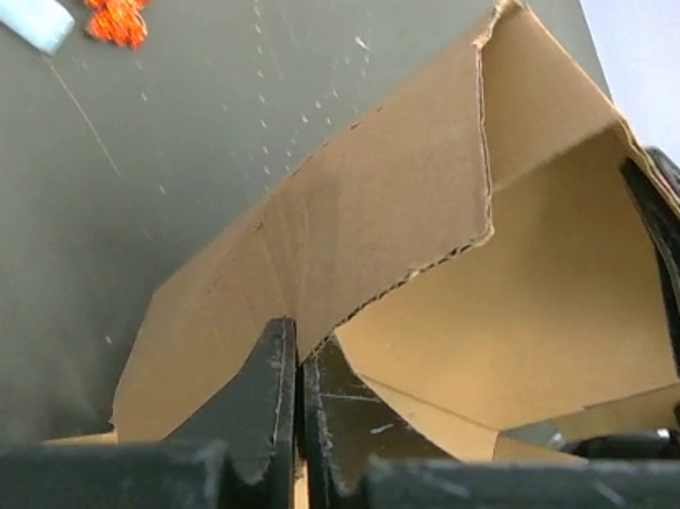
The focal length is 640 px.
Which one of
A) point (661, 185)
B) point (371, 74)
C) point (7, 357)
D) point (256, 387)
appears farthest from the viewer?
point (371, 74)

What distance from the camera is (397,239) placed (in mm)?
117

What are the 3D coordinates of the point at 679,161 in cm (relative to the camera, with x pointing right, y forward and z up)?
(34.2, 66.6, 9.5)

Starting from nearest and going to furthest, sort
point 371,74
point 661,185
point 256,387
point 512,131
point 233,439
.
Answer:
point 233,439
point 256,387
point 512,131
point 661,185
point 371,74

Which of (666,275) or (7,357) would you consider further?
(7,357)

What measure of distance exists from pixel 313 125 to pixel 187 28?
9.2cm

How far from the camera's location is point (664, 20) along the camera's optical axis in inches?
25.14

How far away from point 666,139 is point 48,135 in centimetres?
60.5

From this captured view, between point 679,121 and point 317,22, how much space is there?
435mm

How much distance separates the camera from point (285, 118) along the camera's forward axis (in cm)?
37.2

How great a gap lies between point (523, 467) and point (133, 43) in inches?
12.59

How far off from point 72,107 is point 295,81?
13.8 cm

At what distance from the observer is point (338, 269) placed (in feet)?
0.419

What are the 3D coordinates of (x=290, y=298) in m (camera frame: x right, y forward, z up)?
(-0.011, 0.139, -0.010)

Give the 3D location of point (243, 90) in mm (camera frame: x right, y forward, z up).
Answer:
(-54, 355, 92)

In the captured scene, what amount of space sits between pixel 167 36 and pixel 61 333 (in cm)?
16.2

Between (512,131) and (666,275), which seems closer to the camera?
(512,131)

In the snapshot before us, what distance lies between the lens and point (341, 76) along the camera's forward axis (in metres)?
0.407

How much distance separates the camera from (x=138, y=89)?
313 mm

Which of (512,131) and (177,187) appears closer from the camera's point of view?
(512,131)

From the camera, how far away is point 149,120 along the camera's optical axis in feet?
1.031

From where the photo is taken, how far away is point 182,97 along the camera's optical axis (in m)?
0.329

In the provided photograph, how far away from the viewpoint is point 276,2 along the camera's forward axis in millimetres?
382
